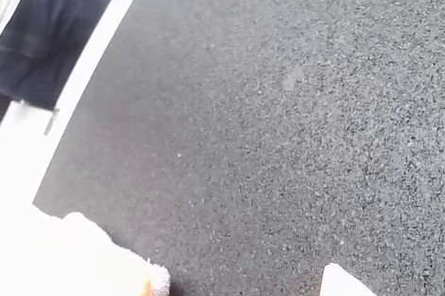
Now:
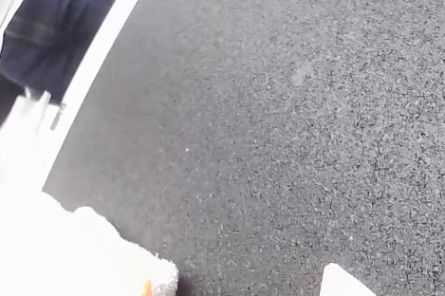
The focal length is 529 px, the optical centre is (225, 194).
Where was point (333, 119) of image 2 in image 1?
[324, 123]
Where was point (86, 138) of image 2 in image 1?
[79, 144]
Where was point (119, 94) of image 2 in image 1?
[111, 99]
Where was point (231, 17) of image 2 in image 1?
[223, 22]
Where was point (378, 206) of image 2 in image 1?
[368, 210]
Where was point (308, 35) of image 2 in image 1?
[299, 40]
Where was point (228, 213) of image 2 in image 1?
[220, 219]
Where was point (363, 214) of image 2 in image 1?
[354, 219]
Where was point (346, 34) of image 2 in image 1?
[337, 39]
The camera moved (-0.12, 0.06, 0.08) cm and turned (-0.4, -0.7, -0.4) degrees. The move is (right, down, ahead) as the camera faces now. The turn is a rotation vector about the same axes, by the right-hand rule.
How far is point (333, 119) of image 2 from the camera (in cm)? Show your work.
In image 1: (324, 123)
Lens distortion: small
With the camera's turn undone = (324, 123) rotated by (0.4, 0.7, 0.4) degrees = (331, 120)
Parallax in x = 331 - 333 = -2 px, too small to triangulate
Depth by eye ~ 23.7 cm
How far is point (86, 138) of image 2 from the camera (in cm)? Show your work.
In image 1: (79, 144)
Lens distortion: too large to triangulate
Depth by eye ~ 53.3 cm
